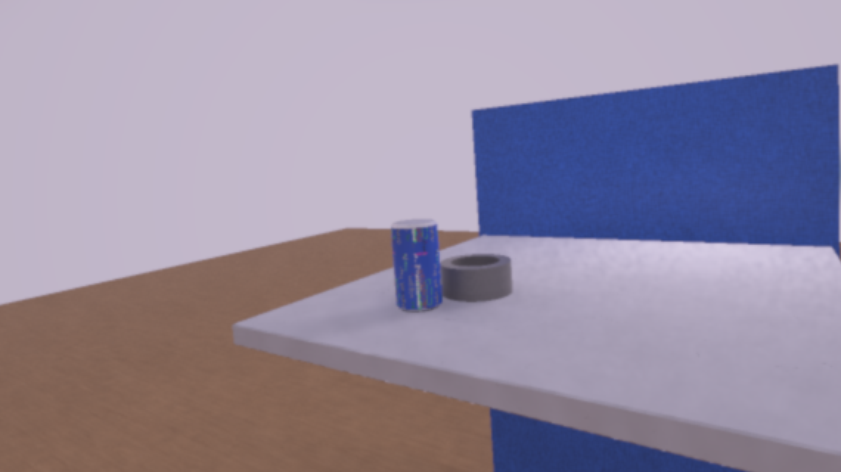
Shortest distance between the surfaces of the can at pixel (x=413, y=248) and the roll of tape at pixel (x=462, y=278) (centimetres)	1.5cm
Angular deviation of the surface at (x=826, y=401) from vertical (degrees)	90°
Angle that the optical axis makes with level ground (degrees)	9°
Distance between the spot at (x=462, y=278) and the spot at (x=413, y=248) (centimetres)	9.3cm
